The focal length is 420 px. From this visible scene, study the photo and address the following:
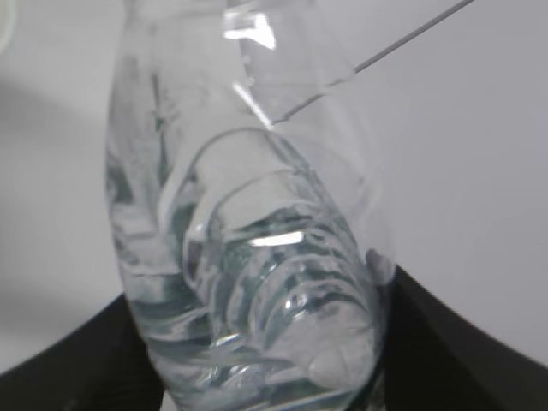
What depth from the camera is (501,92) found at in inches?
13.34

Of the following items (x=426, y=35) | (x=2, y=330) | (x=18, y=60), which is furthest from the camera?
(x=426, y=35)

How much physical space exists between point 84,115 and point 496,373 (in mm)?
298

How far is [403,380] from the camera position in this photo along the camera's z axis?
3.63 inches

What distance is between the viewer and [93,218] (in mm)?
263

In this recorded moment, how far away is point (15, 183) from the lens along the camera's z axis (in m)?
0.231

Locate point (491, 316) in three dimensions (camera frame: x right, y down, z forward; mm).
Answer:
(151, 88, 296)

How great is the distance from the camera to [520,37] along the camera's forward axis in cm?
34.7

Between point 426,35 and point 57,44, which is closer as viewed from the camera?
point 57,44

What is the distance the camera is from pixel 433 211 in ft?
1.103

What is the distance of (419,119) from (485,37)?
0.284 ft

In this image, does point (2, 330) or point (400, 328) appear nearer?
point (400, 328)

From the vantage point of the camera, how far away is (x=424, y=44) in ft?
1.249

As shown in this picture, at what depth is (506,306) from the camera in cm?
29.2

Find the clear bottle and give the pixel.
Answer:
(256, 256)

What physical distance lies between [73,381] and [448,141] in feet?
1.102

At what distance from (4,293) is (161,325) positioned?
0.462ft

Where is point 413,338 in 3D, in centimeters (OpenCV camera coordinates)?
(2.8, 3.0, 8.4)
